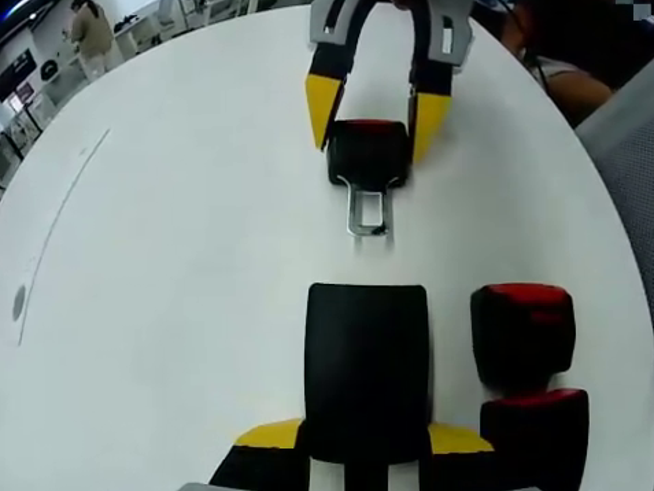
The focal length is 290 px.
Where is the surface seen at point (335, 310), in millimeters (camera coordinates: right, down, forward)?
(3, 25, 110)

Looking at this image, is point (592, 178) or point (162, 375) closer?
point (162, 375)

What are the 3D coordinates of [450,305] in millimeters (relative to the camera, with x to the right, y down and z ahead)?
(67, 32, 145)

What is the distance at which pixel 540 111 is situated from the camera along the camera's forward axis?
0.23 meters

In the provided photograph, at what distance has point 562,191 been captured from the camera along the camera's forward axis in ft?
0.58

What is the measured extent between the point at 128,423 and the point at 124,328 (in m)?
0.06

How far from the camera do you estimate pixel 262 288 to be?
0.16 meters

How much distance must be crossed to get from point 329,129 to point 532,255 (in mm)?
156

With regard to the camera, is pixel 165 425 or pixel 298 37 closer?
pixel 165 425

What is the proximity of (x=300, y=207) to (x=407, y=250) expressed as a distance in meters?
0.07

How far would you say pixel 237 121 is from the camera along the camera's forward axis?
0.793ft

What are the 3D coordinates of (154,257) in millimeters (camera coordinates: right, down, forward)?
(-123, 4, 180)

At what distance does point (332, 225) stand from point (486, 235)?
0.10 m

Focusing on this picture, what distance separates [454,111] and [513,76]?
166mm

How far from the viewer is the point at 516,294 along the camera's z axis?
10.8 cm

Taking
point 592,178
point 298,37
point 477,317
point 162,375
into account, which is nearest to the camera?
point 477,317

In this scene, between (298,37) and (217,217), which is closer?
(217,217)

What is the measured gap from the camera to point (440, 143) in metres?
0.20

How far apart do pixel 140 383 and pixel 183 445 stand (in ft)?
0.16

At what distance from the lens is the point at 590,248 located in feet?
0.50

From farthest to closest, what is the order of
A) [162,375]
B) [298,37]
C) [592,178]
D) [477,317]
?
[298,37]
[592,178]
[162,375]
[477,317]

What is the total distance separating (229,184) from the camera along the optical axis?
0.20m

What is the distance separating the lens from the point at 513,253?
0.16 metres
